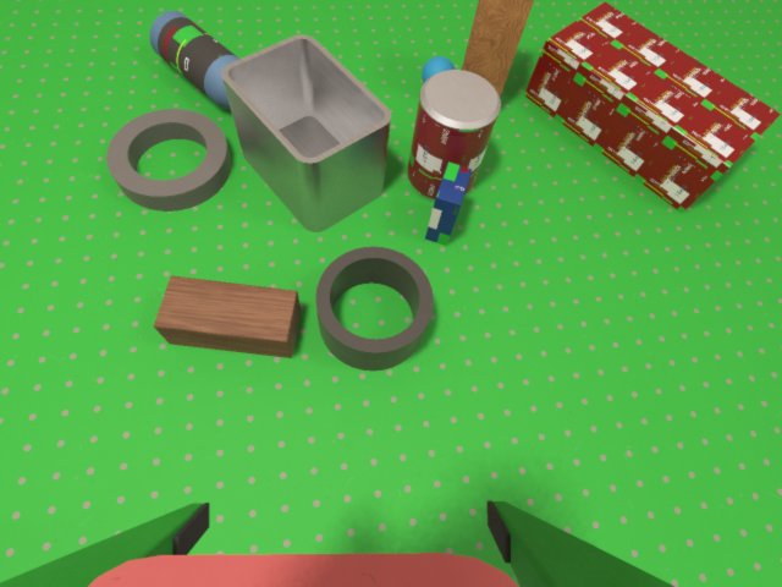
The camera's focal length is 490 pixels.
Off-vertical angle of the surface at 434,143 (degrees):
0 degrees
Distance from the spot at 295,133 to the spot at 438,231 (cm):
20.0 centimeters
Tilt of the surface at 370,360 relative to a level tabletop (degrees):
90 degrees
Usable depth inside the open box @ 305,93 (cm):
9.6 centimeters
